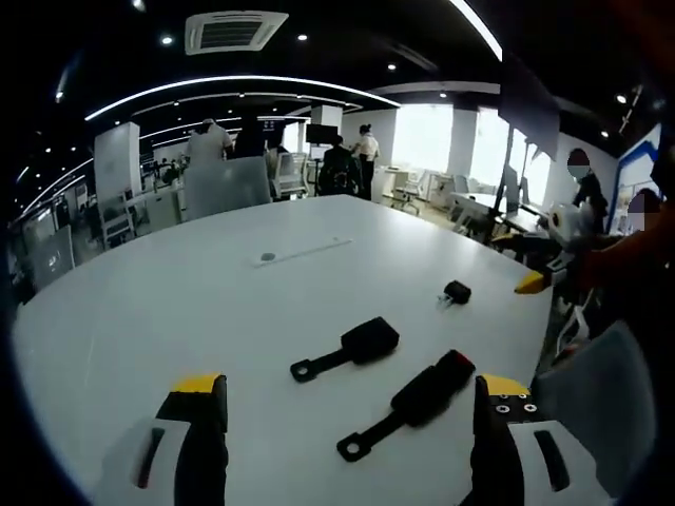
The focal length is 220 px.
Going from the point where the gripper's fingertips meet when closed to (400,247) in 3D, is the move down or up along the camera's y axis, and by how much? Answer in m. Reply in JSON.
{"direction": "up", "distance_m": 0.123}

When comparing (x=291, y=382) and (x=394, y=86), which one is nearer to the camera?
(x=291, y=382)

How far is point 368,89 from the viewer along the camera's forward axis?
13.101ft

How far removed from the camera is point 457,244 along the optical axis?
0.686 meters

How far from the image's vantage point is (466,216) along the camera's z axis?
209.3 cm

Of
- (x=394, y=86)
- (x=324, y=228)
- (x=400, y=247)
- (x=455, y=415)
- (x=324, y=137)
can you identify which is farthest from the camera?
(x=394, y=86)

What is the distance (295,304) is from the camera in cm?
38.2

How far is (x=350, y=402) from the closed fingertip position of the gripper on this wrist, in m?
0.154

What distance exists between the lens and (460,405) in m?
0.223

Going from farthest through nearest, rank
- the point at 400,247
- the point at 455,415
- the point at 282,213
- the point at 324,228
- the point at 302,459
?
1. the point at 282,213
2. the point at 324,228
3. the point at 400,247
4. the point at 455,415
5. the point at 302,459

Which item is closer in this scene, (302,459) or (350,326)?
(302,459)

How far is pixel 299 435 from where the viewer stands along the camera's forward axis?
0.189 meters

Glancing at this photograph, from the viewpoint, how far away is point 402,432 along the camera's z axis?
198 millimetres

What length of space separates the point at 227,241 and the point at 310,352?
0.464m

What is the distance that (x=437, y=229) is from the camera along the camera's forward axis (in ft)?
2.620

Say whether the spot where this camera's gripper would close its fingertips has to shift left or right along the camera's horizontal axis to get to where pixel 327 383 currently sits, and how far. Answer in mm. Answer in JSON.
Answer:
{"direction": "left", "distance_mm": 29}

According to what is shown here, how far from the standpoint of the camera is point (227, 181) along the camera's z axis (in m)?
0.908

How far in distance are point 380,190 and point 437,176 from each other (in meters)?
1.269

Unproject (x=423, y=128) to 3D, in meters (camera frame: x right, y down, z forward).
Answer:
(1.744, -3.273, 4.192)

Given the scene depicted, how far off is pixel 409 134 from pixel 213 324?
18.364 feet

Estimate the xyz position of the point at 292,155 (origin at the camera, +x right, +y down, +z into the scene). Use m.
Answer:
(-0.659, -1.367, 2.364)

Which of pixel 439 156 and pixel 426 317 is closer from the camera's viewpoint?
pixel 426 317

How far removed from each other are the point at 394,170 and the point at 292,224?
426.1 centimetres

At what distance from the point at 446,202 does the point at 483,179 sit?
0.971 meters

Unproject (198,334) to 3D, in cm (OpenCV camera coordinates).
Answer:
(-24.0, 10.5, 29.1)

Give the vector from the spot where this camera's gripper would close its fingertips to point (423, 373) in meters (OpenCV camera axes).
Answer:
(0.090, 0.070, 0.128)

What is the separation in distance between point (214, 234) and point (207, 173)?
1.537ft
